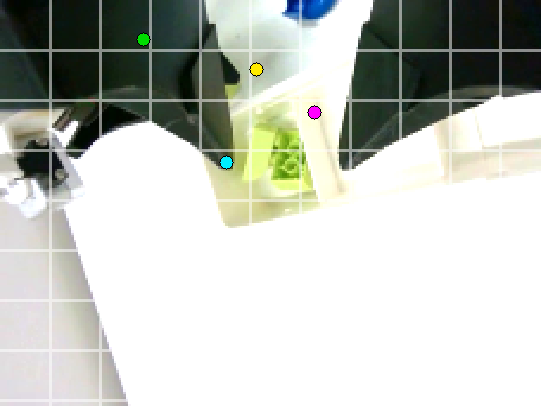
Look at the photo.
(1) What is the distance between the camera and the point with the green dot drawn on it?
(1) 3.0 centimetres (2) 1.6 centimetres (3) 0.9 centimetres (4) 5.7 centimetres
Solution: (4)
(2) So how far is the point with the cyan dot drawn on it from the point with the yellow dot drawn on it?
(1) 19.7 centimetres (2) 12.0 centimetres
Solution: (1)
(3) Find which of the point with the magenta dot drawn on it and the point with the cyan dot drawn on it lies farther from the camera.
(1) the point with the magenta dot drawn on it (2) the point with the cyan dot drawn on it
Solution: (1)
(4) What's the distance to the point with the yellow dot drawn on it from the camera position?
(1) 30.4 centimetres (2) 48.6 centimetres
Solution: (1)
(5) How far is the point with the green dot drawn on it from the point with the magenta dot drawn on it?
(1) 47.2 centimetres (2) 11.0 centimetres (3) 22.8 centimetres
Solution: (3)
